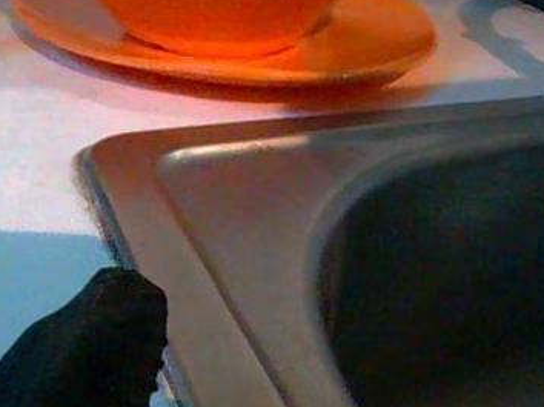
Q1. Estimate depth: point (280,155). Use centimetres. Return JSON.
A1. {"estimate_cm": 22.9}

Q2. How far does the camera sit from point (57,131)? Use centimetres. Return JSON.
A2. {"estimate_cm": 24.4}

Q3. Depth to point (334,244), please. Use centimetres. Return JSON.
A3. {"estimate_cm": 19.9}

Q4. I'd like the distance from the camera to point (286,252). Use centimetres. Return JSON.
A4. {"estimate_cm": 18.0}

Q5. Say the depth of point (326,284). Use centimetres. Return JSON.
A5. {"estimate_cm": 18.9}

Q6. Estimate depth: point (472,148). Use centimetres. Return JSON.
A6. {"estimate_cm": 25.6}

